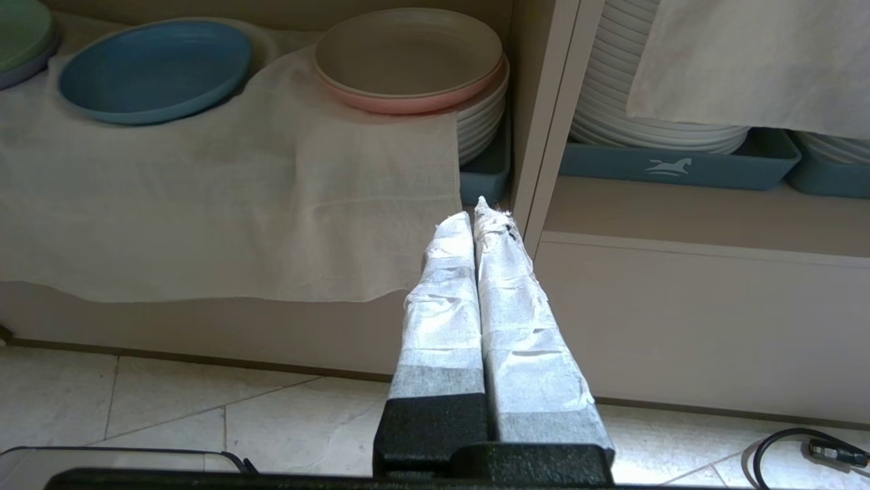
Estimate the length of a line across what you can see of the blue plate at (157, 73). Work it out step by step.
Actual span ≈ 19.5 cm
Edge pixels: (59, 90), (251, 57)
Span in pixels = sqrt((251 - 59)^2 + (90 - 57)^2) = 195 px
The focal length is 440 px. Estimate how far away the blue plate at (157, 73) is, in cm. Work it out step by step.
Depth = focal length * actual span / span in pixels = 440 * 19.5 / 195 = 44.0 cm
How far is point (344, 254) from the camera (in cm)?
44.6
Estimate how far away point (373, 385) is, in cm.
73.5
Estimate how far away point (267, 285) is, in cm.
47.6
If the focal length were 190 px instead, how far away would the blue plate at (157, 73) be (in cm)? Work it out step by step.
Depth = focal length * actual span / span in pixels = 190 * 19.5 / 195 = 19.0 cm
